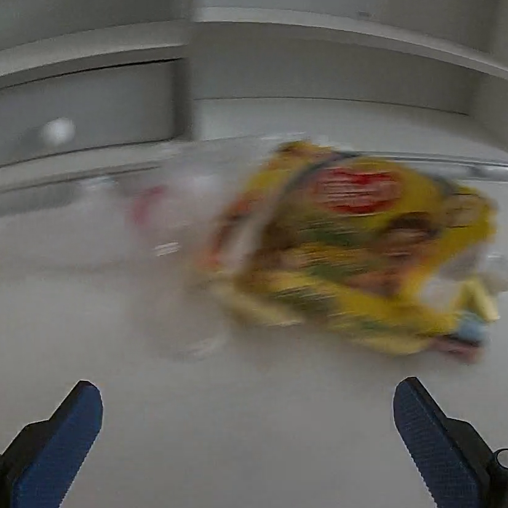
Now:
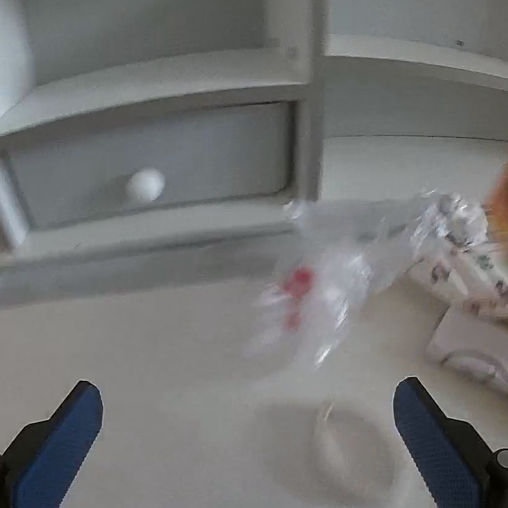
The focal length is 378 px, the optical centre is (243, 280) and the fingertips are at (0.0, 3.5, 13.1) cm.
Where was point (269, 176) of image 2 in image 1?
[159, 124]
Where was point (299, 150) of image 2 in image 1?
[182, 101]
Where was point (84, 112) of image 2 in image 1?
[16, 72]
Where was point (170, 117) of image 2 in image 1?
[79, 76]
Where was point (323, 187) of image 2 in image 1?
[201, 130]
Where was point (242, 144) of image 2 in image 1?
[137, 96]
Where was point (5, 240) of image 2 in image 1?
out of view
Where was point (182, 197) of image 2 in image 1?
[90, 143]
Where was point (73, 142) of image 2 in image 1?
[5, 98]
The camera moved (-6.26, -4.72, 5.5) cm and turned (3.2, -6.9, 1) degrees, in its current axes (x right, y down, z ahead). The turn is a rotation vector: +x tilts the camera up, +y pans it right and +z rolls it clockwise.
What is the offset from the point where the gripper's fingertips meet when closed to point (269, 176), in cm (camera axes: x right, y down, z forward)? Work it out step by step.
Match in image 1: (159, 124)
Lens distortion: too large to triangulate
Depth ≈ 30.2 cm
Right of the camera ≈ 2.1 cm
Down from the camera ≈ -8.5 cm
Offset = (right, down, depth) − fingertips = (2.1, -8.5, 30.2) − (0.0, 3.5, 13.1) = (2.1, -12.0, 17.1) cm
Between the fingers? no
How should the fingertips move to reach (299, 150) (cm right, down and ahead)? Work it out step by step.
Match in image 1: (182, 101)
Lens distortion: too large to triangulate
Depth ≈ 27.9 cm
Right of the camera ≈ 4.3 cm
Down from the camera ≈ -10.1 cm
Offset = (right, down, depth) − fingertips = (4.3, -10.1, 27.9) − (0.0, 3.5, 13.1) = (4.3, -13.6, 14.8) cm
Between the fingers? no
